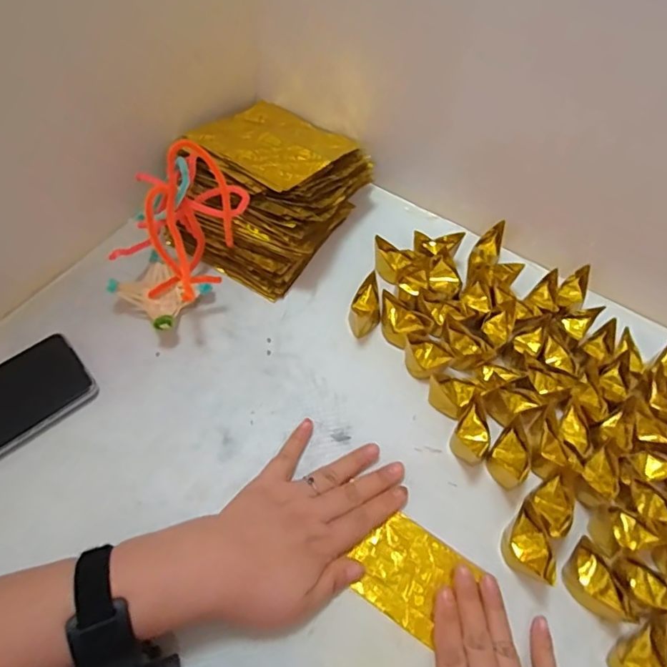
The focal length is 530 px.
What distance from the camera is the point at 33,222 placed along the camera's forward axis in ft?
1.578

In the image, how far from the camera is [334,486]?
45.4 centimetres

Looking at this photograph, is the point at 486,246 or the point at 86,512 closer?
the point at 86,512

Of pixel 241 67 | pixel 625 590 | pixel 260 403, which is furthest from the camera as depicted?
pixel 241 67

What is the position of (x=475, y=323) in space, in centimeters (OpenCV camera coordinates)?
(14.3, -1.1, 53.9)

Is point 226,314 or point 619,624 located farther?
point 226,314

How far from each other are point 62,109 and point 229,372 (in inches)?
10.52

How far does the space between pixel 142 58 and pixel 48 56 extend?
0.336 feet

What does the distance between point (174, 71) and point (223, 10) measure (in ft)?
0.270

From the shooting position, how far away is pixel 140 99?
0.477 metres

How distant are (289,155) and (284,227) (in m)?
0.095

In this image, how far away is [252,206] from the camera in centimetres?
53.3

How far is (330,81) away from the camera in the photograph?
2.028 feet

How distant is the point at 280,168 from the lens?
54.5 centimetres

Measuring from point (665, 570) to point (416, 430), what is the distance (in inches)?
8.74

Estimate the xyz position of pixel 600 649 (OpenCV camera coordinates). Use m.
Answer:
(0.199, 0.233, 0.422)

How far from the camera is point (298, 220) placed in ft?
1.718

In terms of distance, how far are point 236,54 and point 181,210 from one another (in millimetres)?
191

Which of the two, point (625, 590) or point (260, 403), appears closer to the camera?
point (625, 590)

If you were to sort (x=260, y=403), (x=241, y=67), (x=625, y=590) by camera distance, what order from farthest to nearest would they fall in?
(x=241, y=67)
(x=260, y=403)
(x=625, y=590)

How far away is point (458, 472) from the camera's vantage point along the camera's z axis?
0.484 m

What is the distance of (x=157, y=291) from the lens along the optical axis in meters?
0.549

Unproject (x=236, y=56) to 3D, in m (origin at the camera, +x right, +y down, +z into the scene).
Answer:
(-0.106, -0.304, 0.557)
